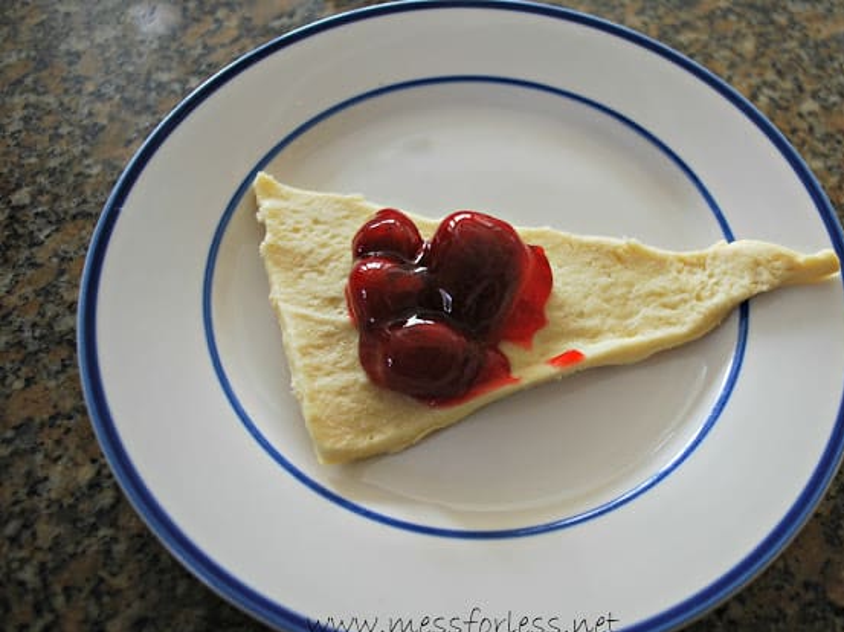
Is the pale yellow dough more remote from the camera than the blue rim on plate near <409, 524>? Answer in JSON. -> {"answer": true}
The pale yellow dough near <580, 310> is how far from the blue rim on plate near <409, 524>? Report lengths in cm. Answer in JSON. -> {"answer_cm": 8.9}
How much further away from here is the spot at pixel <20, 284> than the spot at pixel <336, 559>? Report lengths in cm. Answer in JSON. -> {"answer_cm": 6.1}
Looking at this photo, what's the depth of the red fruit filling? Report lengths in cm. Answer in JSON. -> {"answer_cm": 32.2}
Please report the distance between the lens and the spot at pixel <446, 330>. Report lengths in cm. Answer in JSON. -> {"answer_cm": 31.4}
